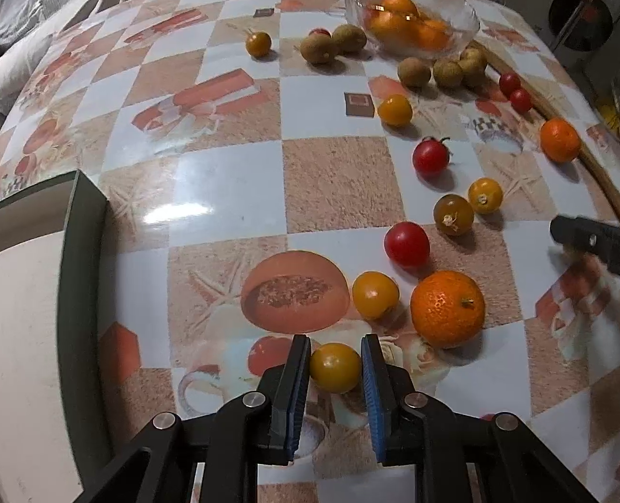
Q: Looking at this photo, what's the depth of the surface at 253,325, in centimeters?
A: 13.8cm, roughly.
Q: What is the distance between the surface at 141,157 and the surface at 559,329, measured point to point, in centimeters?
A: Roughly 29.7cm.
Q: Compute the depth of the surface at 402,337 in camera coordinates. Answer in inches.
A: 5.4in from the camera.
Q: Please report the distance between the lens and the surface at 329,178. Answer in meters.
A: Estimated at 0.164m.
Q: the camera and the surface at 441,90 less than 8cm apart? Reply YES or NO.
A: NO
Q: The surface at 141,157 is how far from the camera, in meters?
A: I'd say 0.169m.
